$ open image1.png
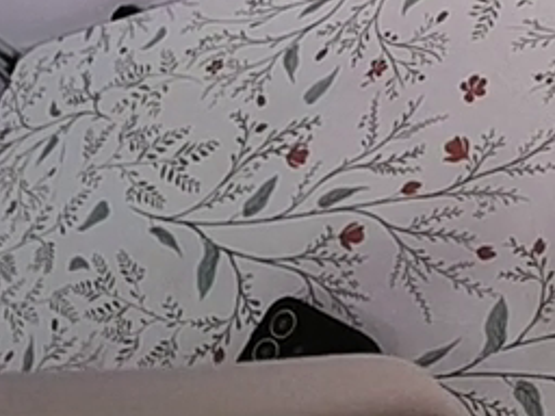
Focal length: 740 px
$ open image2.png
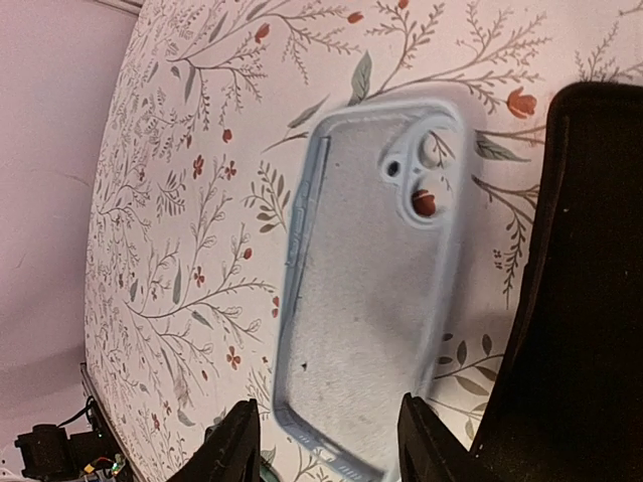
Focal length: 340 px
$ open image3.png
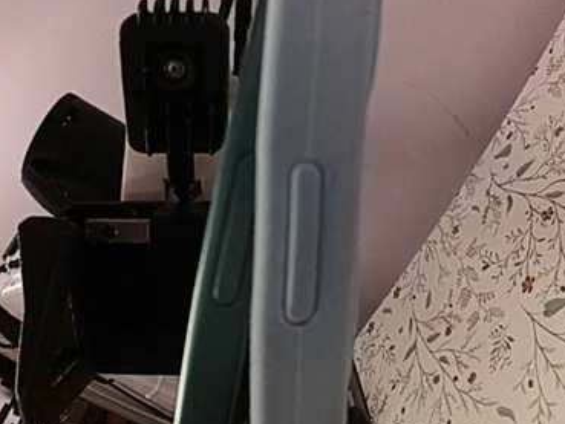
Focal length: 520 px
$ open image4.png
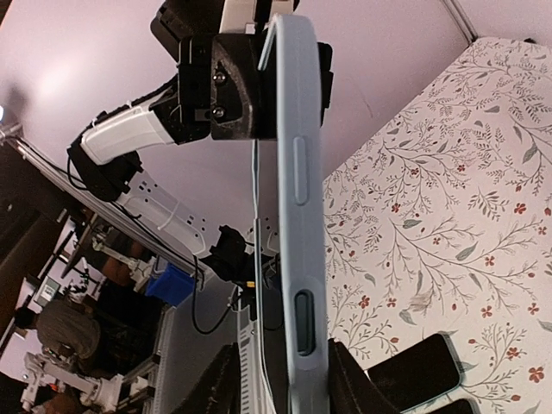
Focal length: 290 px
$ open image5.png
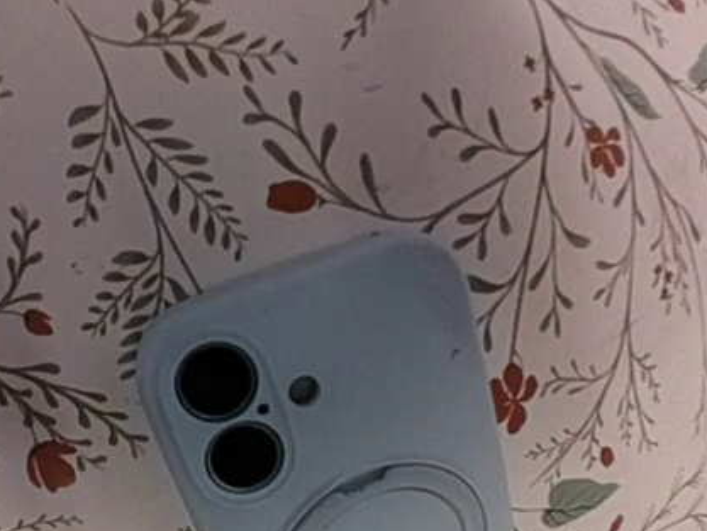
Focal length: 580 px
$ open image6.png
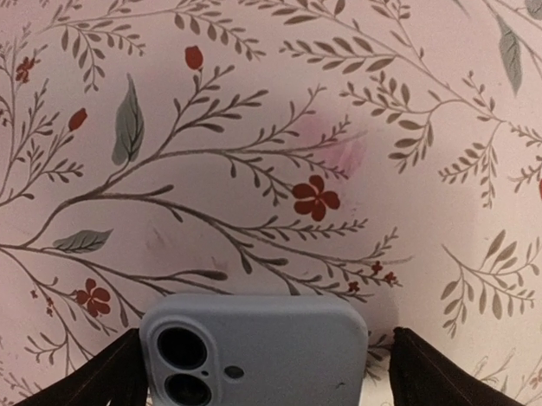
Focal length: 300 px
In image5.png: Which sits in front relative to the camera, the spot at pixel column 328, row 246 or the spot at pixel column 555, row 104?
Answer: the spot at pixel column 328, row 246
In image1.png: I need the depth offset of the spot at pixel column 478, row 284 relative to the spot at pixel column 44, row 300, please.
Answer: -17.6 cm
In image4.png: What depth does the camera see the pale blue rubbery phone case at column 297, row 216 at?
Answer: 7.5 cm
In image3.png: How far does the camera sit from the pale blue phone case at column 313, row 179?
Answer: 5.5 cm
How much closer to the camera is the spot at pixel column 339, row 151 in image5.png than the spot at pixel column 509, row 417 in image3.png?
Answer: 26.6 cm
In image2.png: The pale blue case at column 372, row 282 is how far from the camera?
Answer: 13.2 cm
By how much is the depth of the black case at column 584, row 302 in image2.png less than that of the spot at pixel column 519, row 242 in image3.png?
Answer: 42.0 cm
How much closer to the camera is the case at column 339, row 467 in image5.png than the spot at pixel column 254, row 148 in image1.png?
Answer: 35.6 cm
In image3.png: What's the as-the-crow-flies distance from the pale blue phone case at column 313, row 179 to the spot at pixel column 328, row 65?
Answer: 1.2 cm
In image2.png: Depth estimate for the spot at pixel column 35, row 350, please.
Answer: 49.1 cm
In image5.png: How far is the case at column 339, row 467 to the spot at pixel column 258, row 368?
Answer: 3.0 cm
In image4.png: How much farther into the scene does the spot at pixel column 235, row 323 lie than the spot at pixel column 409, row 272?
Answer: 22.5 cm
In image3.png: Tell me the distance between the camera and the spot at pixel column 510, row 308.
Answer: 46.6 cm
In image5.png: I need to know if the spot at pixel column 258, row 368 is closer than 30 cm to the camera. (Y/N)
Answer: Y
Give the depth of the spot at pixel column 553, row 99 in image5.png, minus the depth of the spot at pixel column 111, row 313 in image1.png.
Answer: -32.9 cm
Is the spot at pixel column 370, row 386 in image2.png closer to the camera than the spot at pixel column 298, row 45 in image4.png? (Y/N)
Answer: N
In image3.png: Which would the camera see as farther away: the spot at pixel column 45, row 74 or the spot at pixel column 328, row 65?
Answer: the spot at pixel column 45, row 74
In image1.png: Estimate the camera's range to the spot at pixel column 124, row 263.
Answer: 50.0 cm
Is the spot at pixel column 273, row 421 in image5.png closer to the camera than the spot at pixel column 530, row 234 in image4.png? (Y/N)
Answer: Y
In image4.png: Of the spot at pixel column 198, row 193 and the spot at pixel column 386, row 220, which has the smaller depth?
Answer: the spot at pixel column 386, row 220
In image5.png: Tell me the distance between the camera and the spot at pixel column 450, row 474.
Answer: 13.8 cm
